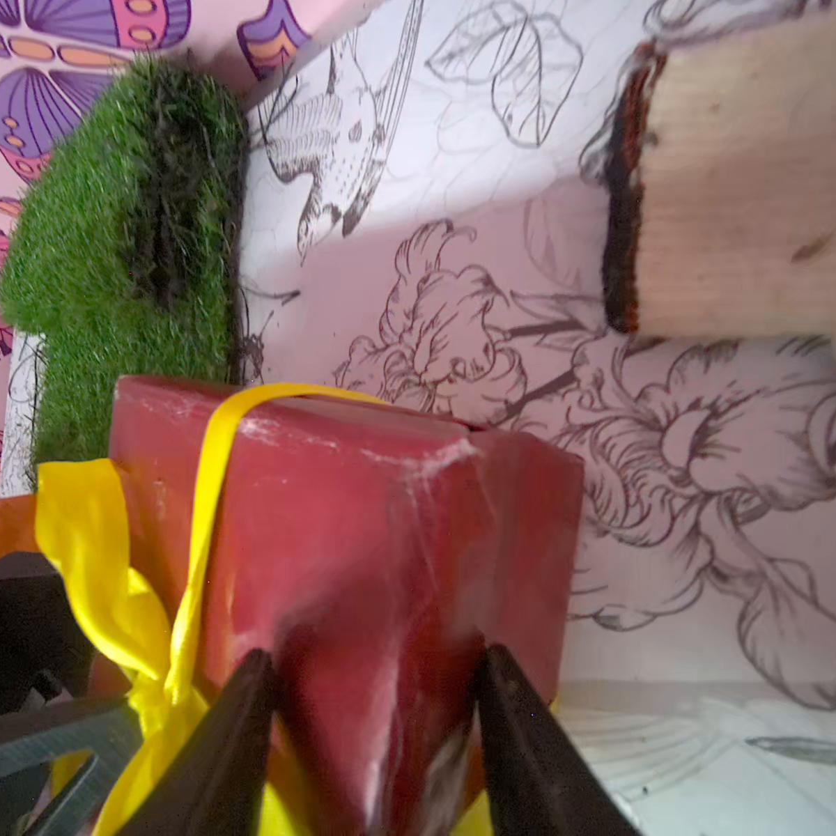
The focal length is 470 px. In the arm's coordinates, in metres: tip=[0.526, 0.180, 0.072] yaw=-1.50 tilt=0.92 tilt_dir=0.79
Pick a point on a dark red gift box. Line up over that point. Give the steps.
Dark red gift box: at (396, 527)
Where the gripper would land: (375, 677)
Error right in the picture: about 0.020 m
Error up in the picture: about 0.029 m
Picture right, in the arm's axes = (cos(yaw), sin(yaw)) = (cos(-1.50), sin(-1.50)) = (0.071, -0.997)
Picture up, in the arm's axes = (-sin(yaw), cos(yaw)) = (0.997, 0.071)
Move = error right * picture right + error up * picture up = 0.020 * (0.071, -0.997) + 0.029 * (0.997, 0.071) = (0.030, -0.018) m
Target = tip + move = (0.526, 0.180) + (0.030, -0.018) = (0.556, 0.162) m
Distance to move = sqrt(0.030^2 + (-0.018)^2) = 0.035 m
Lined up before the move (within 0.02 m)? 0.035 >= 0.02, so no
